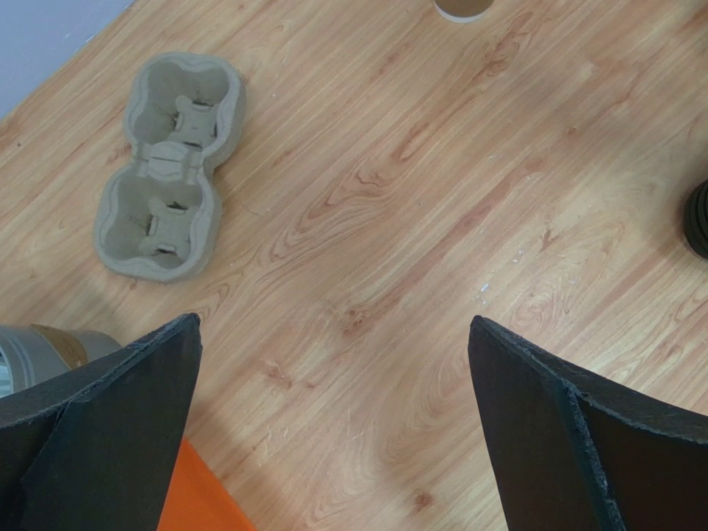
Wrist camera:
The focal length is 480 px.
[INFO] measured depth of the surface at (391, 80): 49.3 centimetres.
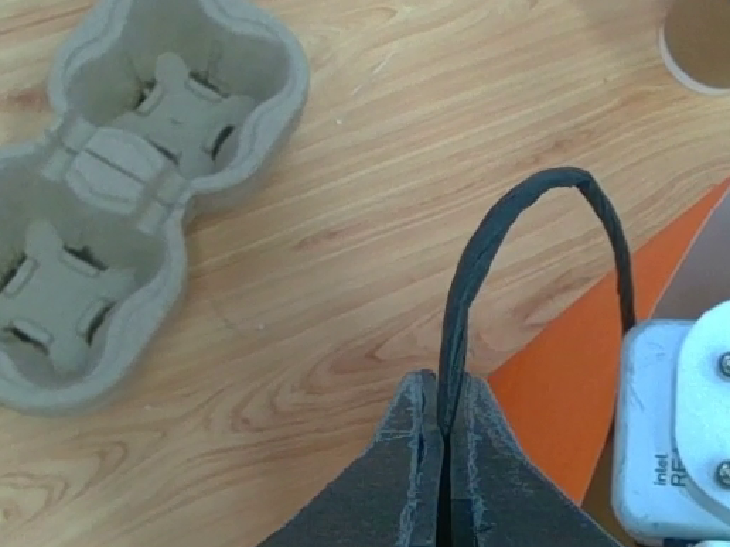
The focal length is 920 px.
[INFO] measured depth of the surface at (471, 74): 53.2 centimetres.
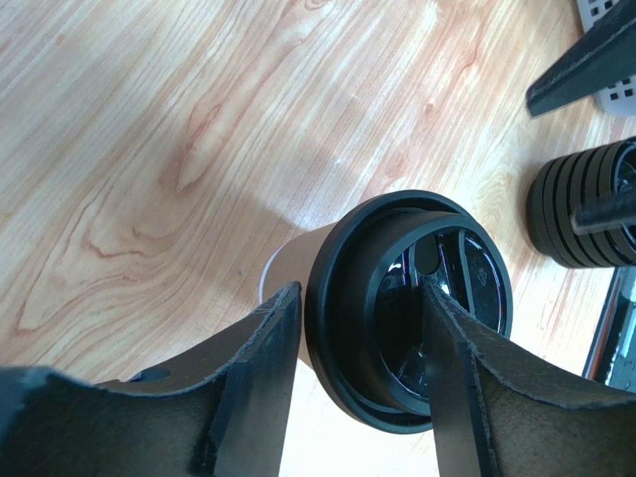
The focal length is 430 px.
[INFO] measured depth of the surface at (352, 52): 25.5 centimetres.
